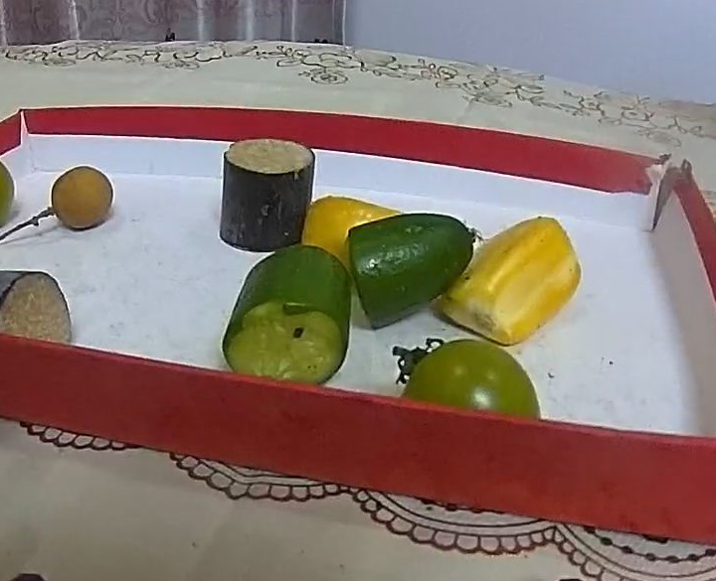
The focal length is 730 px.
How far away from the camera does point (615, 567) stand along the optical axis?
162 mm

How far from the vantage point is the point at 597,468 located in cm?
15.8

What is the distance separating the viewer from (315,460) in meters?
0.17

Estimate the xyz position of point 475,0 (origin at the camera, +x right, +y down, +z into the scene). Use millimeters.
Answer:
(206, -504, 1202)

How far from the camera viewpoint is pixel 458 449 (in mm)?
162

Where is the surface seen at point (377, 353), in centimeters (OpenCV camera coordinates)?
(0.6, 1.9, 22.9)

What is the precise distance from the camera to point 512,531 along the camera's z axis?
170 mm

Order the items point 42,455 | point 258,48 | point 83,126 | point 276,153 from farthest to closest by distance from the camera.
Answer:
point 258,48 > point 83,126 > point 276,153 > point 42,455

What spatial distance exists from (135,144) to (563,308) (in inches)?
8.46

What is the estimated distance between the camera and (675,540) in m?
0.17

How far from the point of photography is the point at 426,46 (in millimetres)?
1292

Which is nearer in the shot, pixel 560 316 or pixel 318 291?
pixel 318 291

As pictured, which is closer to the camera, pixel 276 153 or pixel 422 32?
pixel 276 153

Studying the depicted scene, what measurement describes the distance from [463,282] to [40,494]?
0.463ft

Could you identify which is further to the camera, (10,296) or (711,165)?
(711,165)

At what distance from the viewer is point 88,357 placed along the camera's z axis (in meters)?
0.17

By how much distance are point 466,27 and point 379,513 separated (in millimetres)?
1193

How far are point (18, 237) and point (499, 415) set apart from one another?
0.732 feet

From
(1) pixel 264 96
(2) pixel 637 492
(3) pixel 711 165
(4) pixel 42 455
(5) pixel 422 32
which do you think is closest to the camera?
(2) pixel 637 492

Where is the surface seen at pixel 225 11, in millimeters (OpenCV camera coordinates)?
(-221, -494, 1220)

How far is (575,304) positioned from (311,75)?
1.102ft

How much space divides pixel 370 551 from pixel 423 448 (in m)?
0.03

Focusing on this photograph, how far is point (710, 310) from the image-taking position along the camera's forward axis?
0.762 feet
